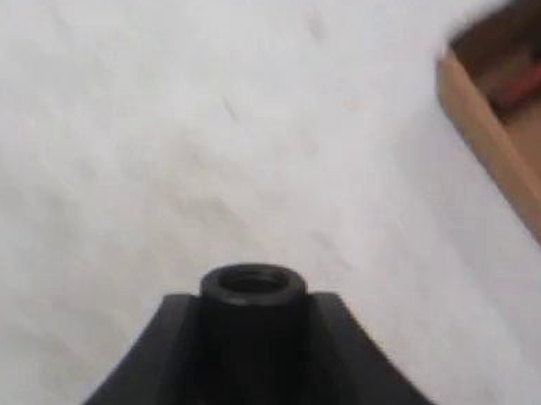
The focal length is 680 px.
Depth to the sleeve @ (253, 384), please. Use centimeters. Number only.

10.6

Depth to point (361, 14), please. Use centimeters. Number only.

26.6

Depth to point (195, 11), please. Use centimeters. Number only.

26.9

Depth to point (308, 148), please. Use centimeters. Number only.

26.3

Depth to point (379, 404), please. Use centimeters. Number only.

8.3

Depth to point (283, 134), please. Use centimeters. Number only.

26.4

